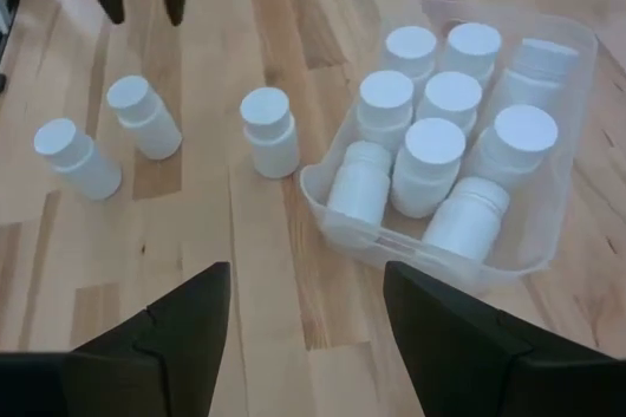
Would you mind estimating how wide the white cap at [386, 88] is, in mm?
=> roughly 33 mm
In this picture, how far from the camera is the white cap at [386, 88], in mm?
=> roughly 261 mm
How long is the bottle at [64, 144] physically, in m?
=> roughly 0.076 m
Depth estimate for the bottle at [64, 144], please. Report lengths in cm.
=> roughly 28.9 cm
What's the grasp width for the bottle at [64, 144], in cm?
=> roughly 3.4 cm
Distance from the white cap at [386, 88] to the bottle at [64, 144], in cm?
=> roughly 24.0 cm
